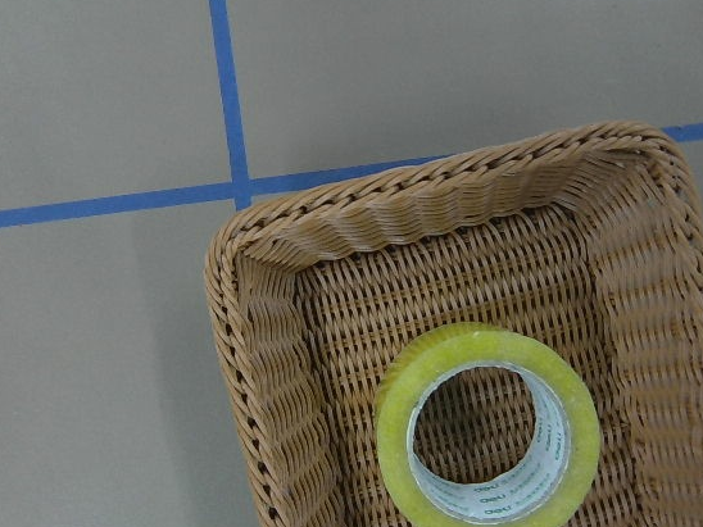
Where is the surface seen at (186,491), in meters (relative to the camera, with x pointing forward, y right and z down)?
(0.357, -0.099, 0.137)

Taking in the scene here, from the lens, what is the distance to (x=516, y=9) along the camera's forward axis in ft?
1.205

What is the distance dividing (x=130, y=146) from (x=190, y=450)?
18.8 cm

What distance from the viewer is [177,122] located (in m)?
0.366

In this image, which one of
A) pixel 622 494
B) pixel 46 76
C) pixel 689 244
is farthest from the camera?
pixel 46 76

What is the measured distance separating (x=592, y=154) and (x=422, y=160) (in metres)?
0.102

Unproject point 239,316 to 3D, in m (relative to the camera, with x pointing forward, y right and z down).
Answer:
(0.295, -0.055, 0.026)

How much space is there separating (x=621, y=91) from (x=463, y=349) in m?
0.199

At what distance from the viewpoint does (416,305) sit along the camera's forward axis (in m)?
0.347

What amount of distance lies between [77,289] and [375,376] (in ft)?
0.614

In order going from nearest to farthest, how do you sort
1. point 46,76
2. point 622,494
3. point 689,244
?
1. point 689,244
2. point 622,494
3. point 46,76

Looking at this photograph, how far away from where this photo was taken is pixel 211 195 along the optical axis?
0.364m

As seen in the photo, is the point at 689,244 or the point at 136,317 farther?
the point at 136,317

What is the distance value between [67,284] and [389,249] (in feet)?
0.642

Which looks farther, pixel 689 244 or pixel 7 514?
pixel 7 514

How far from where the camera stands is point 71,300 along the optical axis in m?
0.363

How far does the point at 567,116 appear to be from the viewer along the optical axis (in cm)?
36.5

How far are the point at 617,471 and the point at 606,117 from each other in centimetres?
21.3

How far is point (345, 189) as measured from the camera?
29.2 centimetres

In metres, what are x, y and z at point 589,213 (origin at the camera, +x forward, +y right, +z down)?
(0.340, 0.137, -0.029)

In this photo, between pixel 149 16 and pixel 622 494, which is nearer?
pixel 622 494

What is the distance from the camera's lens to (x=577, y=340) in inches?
13.66

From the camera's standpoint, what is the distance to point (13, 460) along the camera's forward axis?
36.0cm
